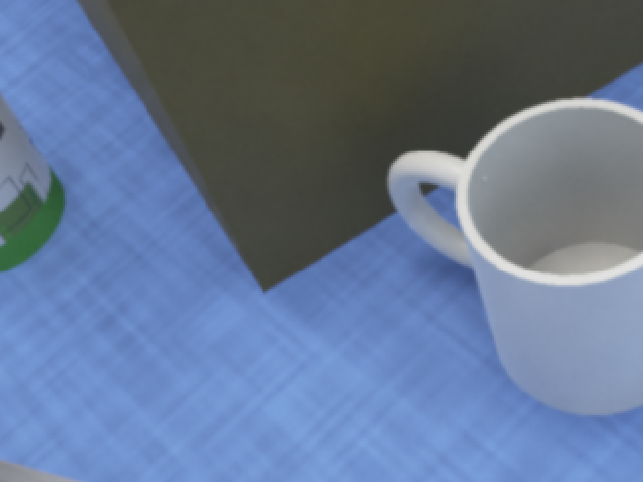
- depth separation the surface at x=209, y=24 to the mug near x=573, y=221: 5.8 cm
- depth separation the surface at x=382, y=101 to the surface at x=14, y=99: 13.9 cm
- depth separation the surface at x=333, y=136 to the surface at x=118, y=244: 7.1 cm
- the surface at x=429, y=124 camera distance: 43.9 cm
- camera range to the surface at x=376, y=189: 44.9 cm
